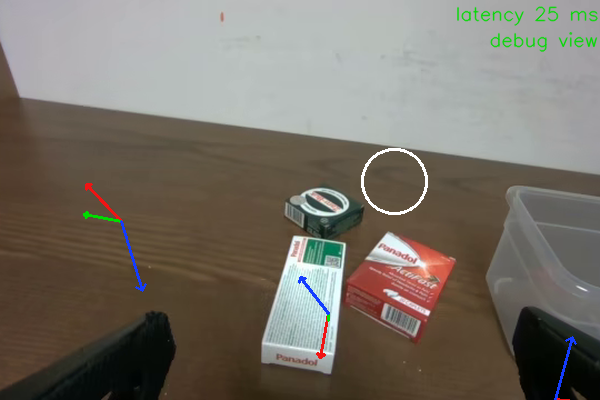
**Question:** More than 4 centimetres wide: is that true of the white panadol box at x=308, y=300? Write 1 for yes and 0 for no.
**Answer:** 1

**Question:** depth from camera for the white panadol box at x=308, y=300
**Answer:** 27.9 centimetres

